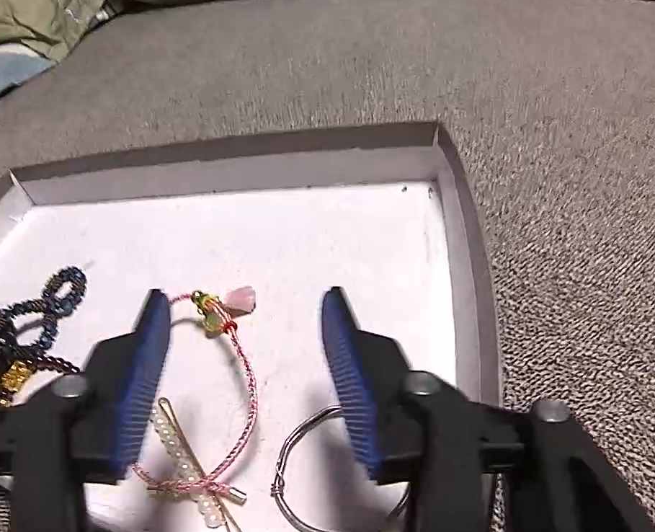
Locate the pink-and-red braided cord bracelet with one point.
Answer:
(240,405)

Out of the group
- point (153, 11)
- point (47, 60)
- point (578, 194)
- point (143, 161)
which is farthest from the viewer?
point (153, 11)

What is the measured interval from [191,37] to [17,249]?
442mm

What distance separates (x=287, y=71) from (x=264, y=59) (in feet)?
0.189

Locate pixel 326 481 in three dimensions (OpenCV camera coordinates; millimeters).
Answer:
(2, 72, 135)

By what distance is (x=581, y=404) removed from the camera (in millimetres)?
137

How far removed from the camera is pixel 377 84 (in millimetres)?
353

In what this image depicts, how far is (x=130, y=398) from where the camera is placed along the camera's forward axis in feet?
0.249

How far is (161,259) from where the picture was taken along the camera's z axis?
22.0 cm

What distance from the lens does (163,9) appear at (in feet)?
2.436

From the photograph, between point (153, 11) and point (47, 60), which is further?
point (153, 11)

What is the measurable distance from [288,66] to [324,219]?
0.838 feet

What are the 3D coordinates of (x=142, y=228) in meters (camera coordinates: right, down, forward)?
(-0.106, -0.020, 0.240)

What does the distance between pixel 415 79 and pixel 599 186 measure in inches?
7.63

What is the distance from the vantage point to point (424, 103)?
0.316 metres

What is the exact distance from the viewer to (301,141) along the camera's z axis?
22.2 cm

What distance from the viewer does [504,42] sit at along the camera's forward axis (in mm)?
389

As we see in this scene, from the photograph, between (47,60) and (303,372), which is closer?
(303,372)
